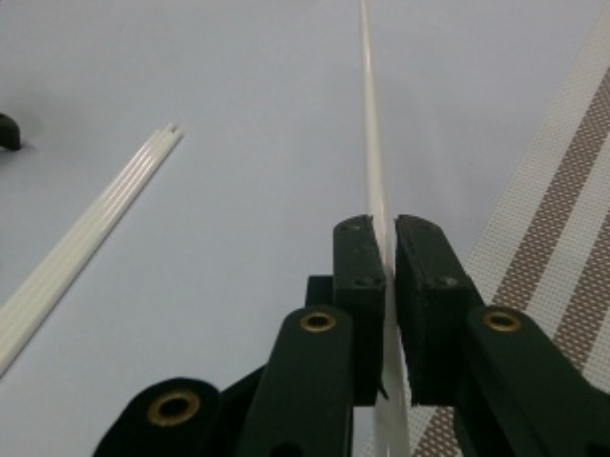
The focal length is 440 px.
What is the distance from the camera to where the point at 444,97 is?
7.97 inches

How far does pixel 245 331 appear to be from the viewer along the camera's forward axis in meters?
0.18

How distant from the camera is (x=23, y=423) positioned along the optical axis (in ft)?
0.62

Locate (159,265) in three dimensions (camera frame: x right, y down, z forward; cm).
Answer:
(-6.6, 1.7, 20.8)

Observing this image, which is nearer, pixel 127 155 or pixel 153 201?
pixel 153 201

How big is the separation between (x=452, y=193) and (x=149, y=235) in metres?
0.14

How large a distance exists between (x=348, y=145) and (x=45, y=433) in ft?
0.57

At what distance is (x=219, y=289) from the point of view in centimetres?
19.0

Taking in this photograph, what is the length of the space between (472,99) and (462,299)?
15.2cm

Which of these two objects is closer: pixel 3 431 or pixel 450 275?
pixel 450 275

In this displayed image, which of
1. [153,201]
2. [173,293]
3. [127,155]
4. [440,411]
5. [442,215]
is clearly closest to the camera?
[440,411]

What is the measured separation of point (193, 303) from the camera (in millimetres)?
191

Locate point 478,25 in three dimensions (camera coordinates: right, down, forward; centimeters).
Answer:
(9.1, -10.7, 21.9)

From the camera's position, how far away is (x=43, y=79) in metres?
0.33

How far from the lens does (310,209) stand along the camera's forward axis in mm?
195

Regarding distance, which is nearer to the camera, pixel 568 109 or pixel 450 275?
pixel 450 275

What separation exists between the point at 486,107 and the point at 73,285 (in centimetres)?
21.2

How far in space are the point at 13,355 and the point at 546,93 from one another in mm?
265

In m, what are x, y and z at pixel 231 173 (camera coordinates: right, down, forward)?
(-0.036, -0.028, 0.223)

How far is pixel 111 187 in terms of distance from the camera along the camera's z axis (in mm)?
242

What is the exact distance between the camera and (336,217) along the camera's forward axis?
0.619 ft

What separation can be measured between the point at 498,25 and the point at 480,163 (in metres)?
0.09

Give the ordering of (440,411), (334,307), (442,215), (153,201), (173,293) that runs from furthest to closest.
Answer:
(153,201)
(173,293)
(442,215)
(440,411)
(334,307)
